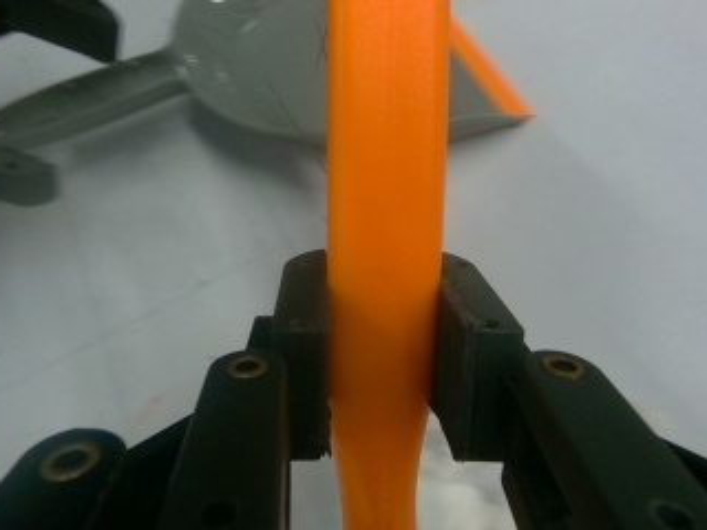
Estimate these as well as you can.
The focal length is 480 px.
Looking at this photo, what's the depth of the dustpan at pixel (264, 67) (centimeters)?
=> around 27.0 centimeters
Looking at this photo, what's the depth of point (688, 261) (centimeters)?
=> around 19.2 centimeters
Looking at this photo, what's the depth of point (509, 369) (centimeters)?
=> around 7.7 centimeters
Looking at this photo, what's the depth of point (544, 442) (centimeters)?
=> around 6.3 centimeters
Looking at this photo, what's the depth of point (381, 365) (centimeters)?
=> around 9.2 centimeters
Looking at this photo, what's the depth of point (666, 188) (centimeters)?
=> around 20.8 centimeters
